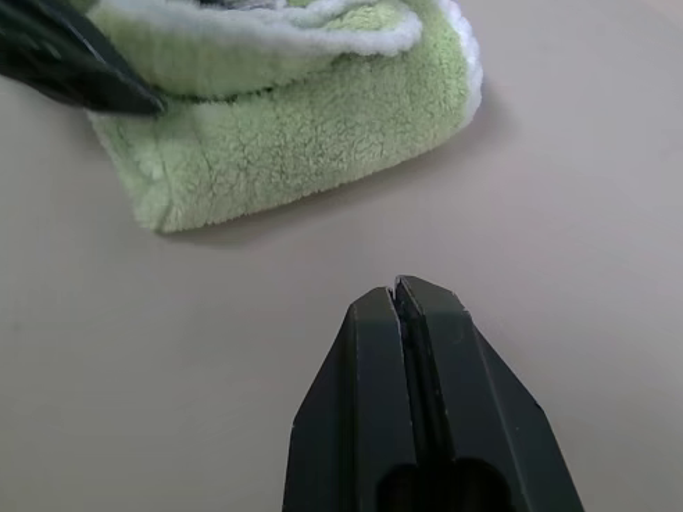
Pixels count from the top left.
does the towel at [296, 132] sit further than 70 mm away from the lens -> yes
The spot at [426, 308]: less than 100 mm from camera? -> yes
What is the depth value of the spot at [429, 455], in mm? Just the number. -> 61
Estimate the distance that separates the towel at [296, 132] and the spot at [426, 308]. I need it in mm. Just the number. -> 97
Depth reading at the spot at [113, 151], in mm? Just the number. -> 155
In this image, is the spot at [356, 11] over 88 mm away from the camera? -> yes
